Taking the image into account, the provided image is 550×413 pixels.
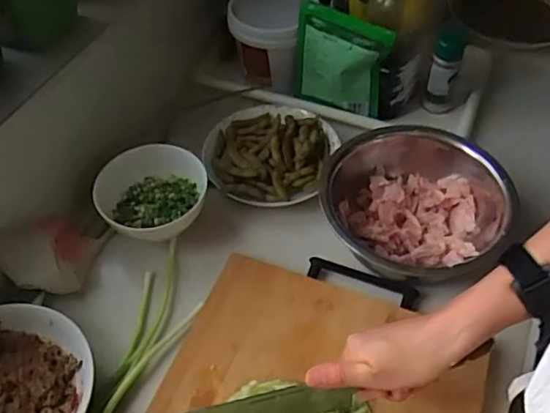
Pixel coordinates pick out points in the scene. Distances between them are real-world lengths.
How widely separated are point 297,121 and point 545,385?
1.732 ft

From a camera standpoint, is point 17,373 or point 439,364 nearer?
point 439,364

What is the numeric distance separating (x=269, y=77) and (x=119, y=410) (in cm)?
50.4

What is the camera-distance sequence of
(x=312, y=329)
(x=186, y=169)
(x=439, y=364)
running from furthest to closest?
1. (x=186, y=169)
2. (x=312, y=329)
3. (x=439, y=364)

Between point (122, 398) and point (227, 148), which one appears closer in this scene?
point (122, 398)

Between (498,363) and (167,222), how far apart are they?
38.1cm

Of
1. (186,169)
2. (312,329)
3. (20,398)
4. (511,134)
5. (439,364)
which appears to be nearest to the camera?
(439,364)

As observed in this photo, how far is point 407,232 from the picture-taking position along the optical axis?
682 mm

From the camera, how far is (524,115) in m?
0.85

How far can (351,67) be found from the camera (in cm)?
75.5

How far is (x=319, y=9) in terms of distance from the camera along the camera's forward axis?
0.74 metres

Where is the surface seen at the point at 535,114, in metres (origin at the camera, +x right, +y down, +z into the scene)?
(0.385, -0.136, 0.858)

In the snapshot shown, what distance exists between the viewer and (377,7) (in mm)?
747

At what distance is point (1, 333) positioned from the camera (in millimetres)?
607

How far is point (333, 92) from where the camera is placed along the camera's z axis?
2.700 ft

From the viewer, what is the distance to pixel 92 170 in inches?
34.33

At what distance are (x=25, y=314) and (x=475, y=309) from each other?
1.452 feet

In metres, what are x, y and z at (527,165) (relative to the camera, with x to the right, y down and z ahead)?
(0.351, -0.057, 0.806)

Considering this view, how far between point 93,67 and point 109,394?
43.8cm

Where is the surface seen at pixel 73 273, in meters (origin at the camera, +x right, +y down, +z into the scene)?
(-0.225, 0.075, 0.650)

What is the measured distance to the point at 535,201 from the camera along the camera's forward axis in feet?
2.56

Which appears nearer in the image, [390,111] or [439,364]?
[439,364]

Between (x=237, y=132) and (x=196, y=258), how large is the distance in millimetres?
195
